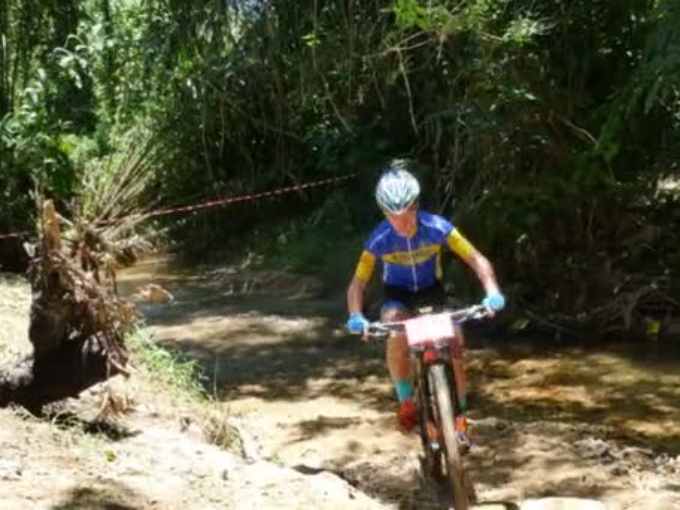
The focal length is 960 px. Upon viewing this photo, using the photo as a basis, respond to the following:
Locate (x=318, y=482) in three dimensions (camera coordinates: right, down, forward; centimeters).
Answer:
(-10, 108, 456)

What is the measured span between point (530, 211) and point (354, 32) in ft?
8.11

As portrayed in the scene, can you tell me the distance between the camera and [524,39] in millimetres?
8025

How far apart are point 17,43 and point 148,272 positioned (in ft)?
11.8

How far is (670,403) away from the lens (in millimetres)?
6425

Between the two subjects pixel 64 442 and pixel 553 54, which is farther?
pixel 553 54

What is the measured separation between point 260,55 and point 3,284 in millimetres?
3753

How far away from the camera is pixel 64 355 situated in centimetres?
493

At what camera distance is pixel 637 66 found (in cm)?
844

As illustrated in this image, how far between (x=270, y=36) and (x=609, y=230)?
4193mm

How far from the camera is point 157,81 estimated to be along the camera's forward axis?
1287 centimetres

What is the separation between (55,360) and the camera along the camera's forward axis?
4913mm

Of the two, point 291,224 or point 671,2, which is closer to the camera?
point 671,2

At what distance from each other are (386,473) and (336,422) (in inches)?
55.8

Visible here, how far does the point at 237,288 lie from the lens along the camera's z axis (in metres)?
12.2

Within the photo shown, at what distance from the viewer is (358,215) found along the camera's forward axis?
512 inches

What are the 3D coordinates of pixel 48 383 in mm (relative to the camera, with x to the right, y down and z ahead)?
(-1454, 644, 4879)

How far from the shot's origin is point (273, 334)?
9398mm

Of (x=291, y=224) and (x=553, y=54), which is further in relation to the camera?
(x=291, y=224)

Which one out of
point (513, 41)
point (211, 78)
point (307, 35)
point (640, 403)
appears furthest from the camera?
point (211, 78)

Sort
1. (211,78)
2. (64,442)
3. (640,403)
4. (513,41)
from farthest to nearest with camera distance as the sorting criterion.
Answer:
(211,78)
(513,41)
(640,403)
(64,442)

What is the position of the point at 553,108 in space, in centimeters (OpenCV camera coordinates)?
(193, -133, 862)

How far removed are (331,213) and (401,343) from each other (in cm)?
836
